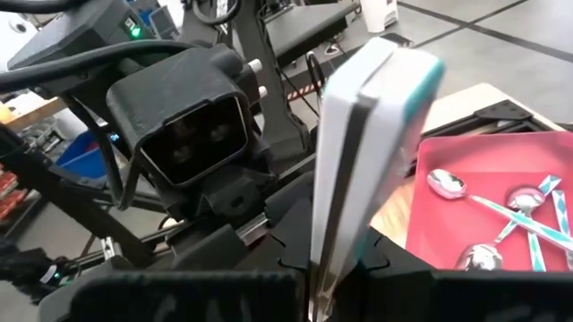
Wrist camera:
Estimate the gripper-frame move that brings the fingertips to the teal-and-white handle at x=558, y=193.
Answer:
13.2 inches right, then 4.4 inches down, then 9.3 inches forward
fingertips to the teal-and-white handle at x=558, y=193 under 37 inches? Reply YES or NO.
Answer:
YES
